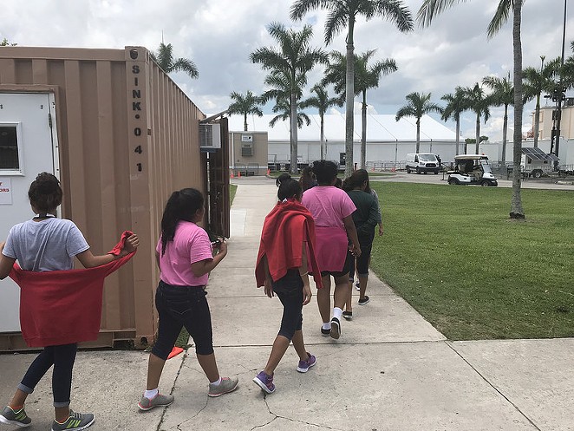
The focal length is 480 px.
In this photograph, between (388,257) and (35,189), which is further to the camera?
(388,257)

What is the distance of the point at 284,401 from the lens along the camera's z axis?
3504 mm

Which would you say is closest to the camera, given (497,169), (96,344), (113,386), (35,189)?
(35,189)

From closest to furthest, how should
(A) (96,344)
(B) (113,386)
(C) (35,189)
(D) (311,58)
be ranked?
1. (C) (35,189)
2. (B) (113,386)
3. (A) (96,344)
4. (D) (311,58)

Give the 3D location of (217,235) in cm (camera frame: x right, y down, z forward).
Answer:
(-135, 39, 921)

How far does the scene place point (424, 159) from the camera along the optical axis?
51.0 meters

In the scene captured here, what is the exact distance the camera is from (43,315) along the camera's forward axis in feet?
9.43

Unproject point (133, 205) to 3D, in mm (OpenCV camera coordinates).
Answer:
(-1359, -85, 4227)

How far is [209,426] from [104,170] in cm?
234

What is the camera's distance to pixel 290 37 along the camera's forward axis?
36125 millimetres

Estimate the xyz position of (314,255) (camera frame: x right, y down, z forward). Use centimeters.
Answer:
(22, 31, 375)

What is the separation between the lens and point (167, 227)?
10.4 feet

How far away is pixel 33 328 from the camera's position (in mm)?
2908

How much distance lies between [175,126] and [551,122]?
70.1m

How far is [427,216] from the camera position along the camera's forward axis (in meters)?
15.3

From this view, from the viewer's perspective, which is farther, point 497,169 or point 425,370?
point 497,169

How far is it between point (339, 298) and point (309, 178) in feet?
5.64

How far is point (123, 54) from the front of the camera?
13.5 feet

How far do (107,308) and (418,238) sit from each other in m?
8.04

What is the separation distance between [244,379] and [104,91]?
8.89ft

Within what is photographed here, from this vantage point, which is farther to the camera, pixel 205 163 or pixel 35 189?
pixel 205 163

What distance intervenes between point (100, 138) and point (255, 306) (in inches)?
107

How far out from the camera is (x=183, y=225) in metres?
3.17
